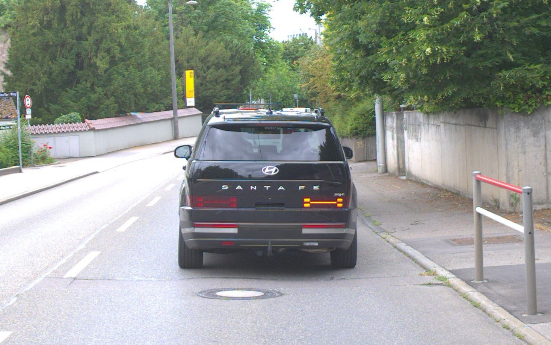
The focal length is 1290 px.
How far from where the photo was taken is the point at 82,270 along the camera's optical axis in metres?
14.0

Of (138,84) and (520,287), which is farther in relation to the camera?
(138,84)

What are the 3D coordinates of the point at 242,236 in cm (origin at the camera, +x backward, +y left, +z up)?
(-1255, 32, -62)

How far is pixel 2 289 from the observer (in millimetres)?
12574

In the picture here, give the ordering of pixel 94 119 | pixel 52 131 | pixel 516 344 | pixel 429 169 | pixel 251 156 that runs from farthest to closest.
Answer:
pixel 94 119 > pixel 52 131 > pixel 429 169 > pixel 251 156 > pixel 516 344

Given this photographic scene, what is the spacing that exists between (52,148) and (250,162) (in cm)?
4756

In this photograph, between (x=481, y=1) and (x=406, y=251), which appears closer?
(x=406, y=251)

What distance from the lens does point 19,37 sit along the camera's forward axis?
242 feet

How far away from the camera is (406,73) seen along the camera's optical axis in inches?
847

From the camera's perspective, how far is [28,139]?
56.8 m

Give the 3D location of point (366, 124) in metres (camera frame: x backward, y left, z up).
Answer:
(-42.94, -3.05, 1.59)

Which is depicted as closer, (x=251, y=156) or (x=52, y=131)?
(x=251, y=156)

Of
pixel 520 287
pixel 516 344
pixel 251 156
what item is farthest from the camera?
pixel 251 156

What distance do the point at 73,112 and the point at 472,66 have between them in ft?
184

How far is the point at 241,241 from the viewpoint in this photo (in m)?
12.5

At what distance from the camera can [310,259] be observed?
1343cm

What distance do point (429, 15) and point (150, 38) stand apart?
57559 mm

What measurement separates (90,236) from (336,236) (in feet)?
21.6

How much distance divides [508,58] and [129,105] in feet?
182

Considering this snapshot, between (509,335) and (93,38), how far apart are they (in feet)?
220

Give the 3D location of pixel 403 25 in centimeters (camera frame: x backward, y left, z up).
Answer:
(-1969, -196, 223)

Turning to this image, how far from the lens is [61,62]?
72798mm

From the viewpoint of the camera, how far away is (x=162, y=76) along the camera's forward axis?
252 ft
